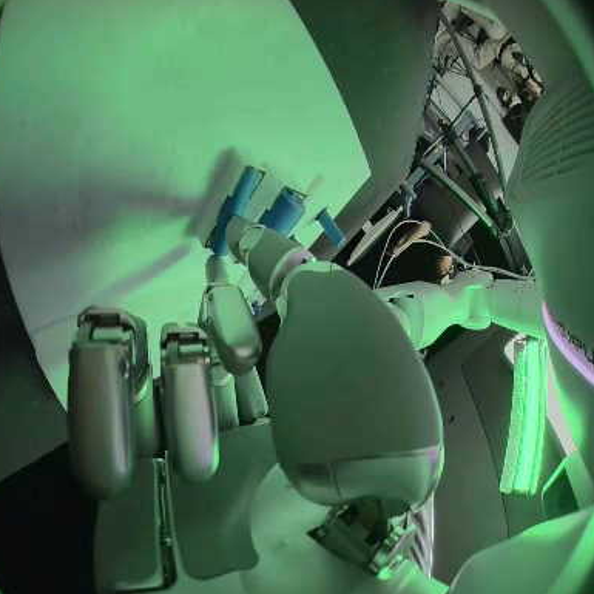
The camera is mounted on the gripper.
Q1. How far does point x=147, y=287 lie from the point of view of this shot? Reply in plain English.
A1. Seen from the camera, point x=147, y=287 lies at a depth of 12.7 centimetres.

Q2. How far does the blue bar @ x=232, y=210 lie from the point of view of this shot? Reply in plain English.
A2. Seen from the camera, the blue bar @ x=232, y=210 lies at a depth of 11.5 centimetres.

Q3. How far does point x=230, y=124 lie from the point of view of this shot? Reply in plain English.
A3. Seen from the camera, point x=230, y=124 lies at a depth of 8.7 centimetres.

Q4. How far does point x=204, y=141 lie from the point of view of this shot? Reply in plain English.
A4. Seen from the camera, point x=204, y=141 lies at a depth of 8.4 centimetres.

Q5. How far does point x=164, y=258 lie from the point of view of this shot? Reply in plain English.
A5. Seen from the camera, point x=164, y=258 lies at a depth of 12.1 centimetres.

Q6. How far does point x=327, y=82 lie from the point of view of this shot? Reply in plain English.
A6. Seen from the camera, point x=327, y=82 lies at a depth of 10.8 centimetres.

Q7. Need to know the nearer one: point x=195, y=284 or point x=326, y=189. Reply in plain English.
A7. Weighing point x=195, y=284 against point x=326, y=189 for camera distance, the nearer is point x=195, y=284.

